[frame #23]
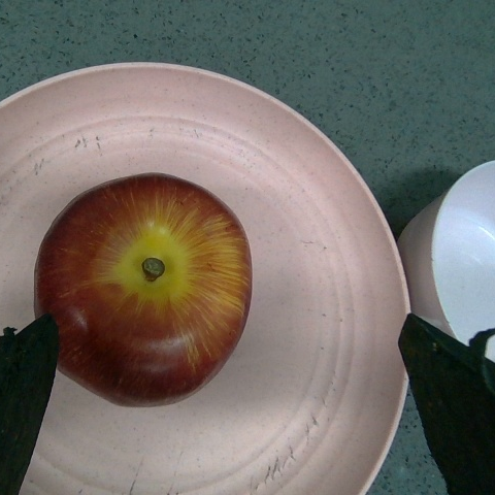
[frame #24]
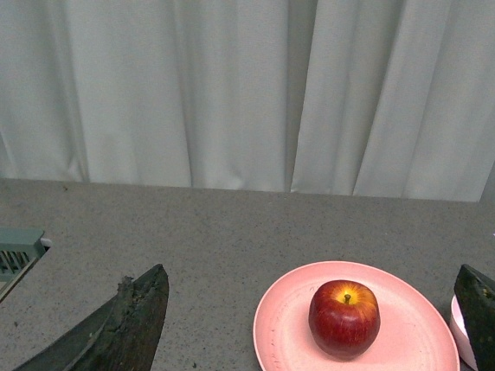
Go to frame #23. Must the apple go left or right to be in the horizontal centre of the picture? Right.
